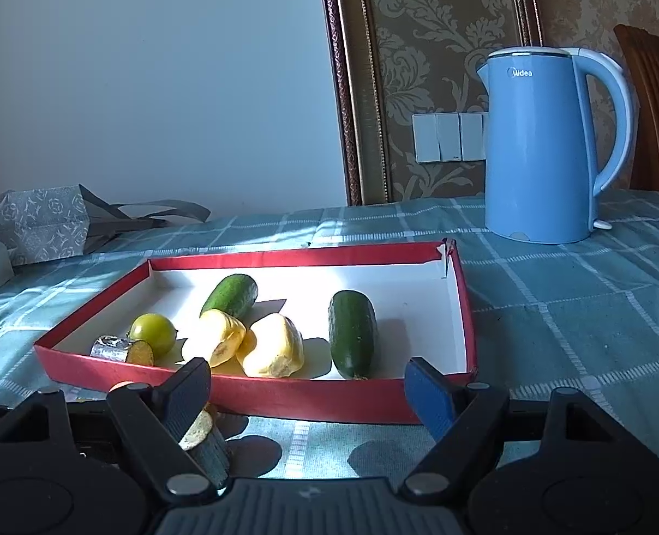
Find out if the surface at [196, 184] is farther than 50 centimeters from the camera Yes
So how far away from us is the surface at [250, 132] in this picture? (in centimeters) 75.9 centimeters
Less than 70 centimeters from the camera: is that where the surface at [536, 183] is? Yes
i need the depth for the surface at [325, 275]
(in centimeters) 38.0 centimeters
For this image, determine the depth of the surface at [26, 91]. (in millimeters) 752 millimeters
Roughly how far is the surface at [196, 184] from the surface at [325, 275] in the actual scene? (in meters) 0.536 meters
